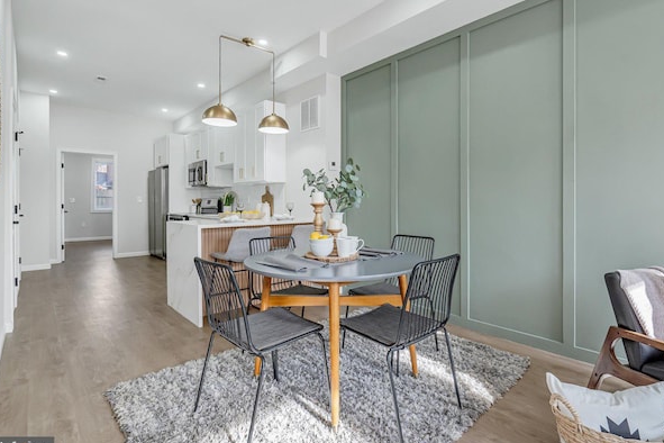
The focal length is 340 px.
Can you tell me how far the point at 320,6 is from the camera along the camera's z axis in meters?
3.17

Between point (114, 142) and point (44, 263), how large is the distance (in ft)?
8.58

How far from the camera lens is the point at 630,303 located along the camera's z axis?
1590 millimetres

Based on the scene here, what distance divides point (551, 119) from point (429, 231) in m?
1.35

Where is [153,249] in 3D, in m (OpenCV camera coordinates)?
(-3.66, 0.56, 7.08)

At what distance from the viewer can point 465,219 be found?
9.89ft

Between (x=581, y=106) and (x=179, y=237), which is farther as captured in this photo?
(x=179, y=237)

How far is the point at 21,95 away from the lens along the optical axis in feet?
18.2

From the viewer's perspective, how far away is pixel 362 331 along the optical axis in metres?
1.73

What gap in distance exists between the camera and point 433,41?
10.5 feet

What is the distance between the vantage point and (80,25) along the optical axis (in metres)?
3.56

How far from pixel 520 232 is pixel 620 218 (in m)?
0.63

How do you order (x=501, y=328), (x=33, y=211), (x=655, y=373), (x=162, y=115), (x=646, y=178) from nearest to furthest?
(x=655, y=373)
(x=646, y=178)
(x=501, y=328)
(x=33, y=211)
(x=162, y=115)

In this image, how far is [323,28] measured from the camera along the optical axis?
357cm

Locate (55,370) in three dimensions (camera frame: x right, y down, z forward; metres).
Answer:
(-1.83, 0.99, 2.29)

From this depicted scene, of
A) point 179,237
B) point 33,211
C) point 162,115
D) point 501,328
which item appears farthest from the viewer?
point 162,115

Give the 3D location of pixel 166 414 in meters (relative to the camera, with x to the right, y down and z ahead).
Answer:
(-0.85, 0.99, 1.77)

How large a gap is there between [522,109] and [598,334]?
5.60 feet

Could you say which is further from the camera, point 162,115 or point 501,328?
point 162,115

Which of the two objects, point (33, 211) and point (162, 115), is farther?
point (162, 115)

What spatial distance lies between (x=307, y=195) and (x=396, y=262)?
262cm

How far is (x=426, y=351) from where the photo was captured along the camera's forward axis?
2512 mm

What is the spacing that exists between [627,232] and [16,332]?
475 centimetres
